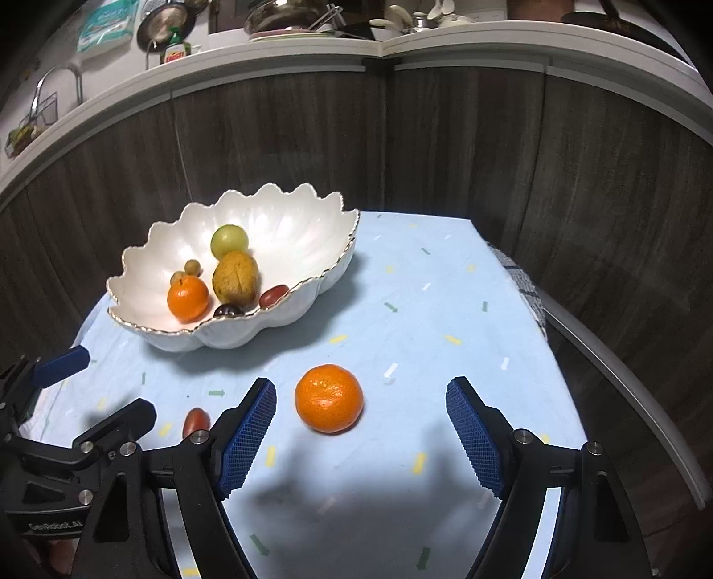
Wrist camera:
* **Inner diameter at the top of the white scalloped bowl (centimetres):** 27.1 cm
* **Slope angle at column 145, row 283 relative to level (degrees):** 55°
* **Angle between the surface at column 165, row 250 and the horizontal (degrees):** 60°
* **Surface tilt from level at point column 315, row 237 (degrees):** 43°
